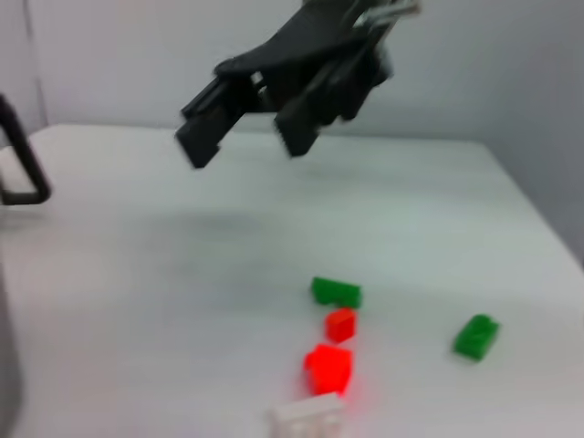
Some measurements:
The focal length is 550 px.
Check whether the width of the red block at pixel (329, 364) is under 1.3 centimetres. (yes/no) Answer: No.
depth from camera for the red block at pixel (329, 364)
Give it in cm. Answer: 28.3
